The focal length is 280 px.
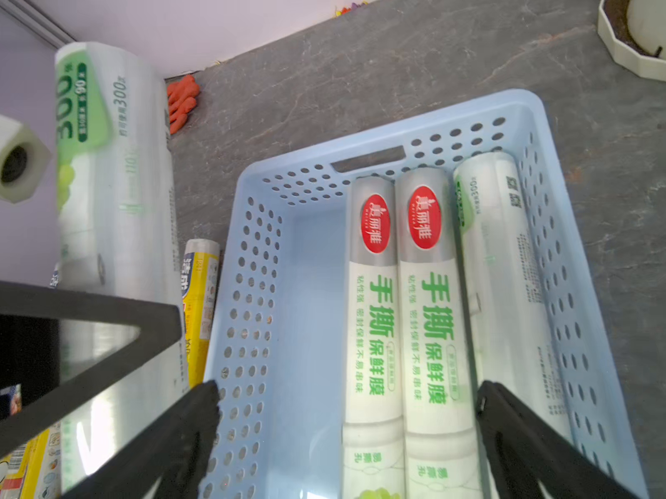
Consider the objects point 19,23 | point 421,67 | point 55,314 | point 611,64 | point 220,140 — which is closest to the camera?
point 55,314

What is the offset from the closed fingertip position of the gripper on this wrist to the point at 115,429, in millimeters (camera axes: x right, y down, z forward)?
(-89, 16, 17)

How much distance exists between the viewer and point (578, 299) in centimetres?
14.1

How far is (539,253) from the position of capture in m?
0.189

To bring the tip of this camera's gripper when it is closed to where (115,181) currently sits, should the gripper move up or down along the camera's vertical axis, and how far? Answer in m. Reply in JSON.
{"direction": "up", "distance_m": 0.077}

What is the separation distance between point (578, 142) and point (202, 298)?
1.319ft

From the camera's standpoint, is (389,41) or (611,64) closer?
(611,64)

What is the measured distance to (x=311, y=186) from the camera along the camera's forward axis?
285 millimetres

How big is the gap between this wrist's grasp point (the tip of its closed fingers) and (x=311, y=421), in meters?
0.190

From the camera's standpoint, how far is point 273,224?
312 millimetres

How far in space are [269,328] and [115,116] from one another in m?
0.207

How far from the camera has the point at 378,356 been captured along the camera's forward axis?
207 millimetres

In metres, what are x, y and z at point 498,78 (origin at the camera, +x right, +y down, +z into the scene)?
(0.173, -0.167, 0.284)

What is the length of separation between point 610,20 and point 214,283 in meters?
0.477

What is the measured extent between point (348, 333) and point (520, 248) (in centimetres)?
13.6

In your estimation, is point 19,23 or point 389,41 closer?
point 389,41

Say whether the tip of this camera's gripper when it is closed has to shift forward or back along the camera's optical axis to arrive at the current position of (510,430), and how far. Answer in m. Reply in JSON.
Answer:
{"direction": "back", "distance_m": 0.022}

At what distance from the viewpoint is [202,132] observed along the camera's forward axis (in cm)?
48.9

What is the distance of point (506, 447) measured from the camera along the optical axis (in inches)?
3.12

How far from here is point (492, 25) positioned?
0.306 metres

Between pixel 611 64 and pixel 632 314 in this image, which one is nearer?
pixel 632 314

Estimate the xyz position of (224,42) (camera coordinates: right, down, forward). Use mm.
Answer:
(-201, -359, 521)

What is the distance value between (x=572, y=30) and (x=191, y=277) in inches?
18.57

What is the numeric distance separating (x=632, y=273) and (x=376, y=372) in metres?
0.196

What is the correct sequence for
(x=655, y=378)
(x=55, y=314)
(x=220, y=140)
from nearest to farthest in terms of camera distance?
(x=55, y=314)
(x=655, y=378)
(x=220, y=140)

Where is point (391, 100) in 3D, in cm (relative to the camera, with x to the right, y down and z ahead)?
(7.2, -16.9, 33.5)

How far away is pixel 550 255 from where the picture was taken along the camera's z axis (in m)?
0.174
